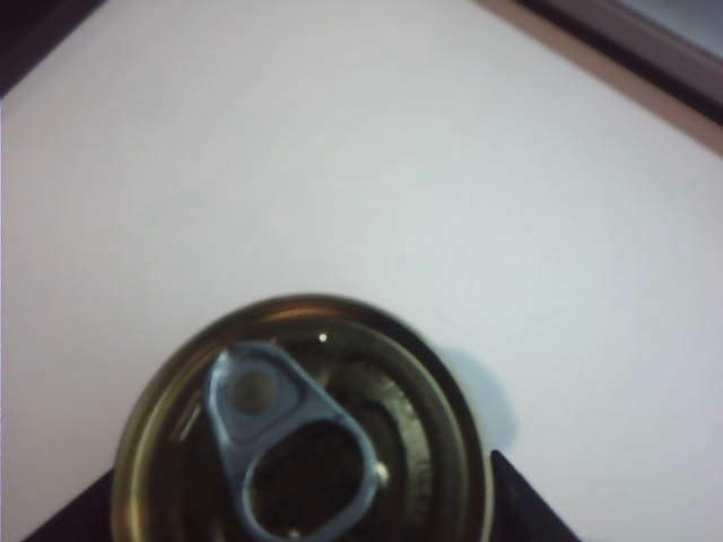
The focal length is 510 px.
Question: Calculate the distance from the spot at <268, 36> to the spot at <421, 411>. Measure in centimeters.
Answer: 18.7 centimeters.

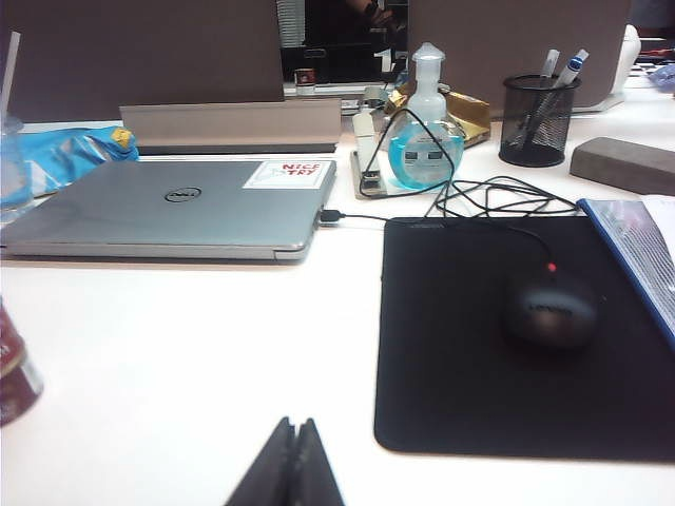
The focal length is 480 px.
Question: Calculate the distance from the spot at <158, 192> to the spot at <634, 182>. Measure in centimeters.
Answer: 53.4 centimeters.

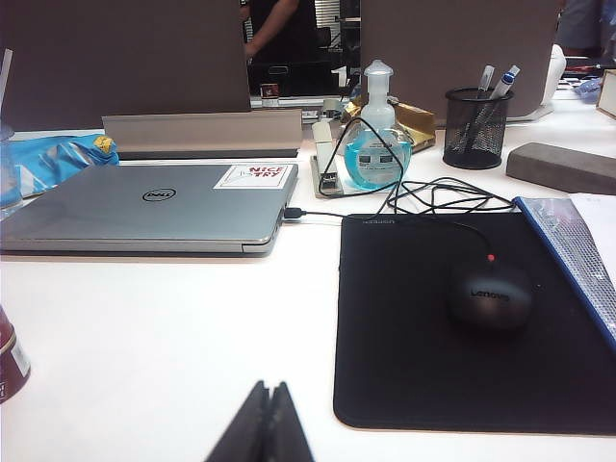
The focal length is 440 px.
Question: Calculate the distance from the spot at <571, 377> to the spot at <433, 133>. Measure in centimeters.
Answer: 50.8 centimeters.

